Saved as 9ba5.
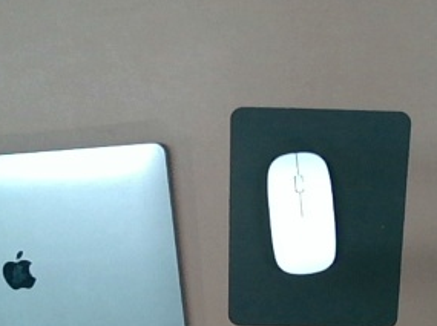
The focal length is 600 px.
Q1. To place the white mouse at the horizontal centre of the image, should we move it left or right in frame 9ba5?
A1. left

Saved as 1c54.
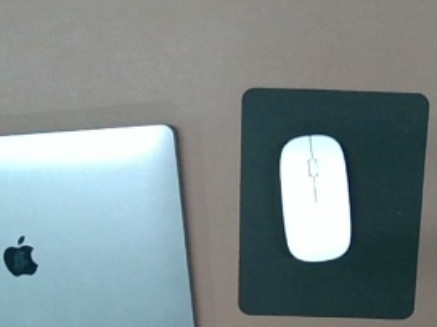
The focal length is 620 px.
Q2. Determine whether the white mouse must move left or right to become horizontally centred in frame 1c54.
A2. left

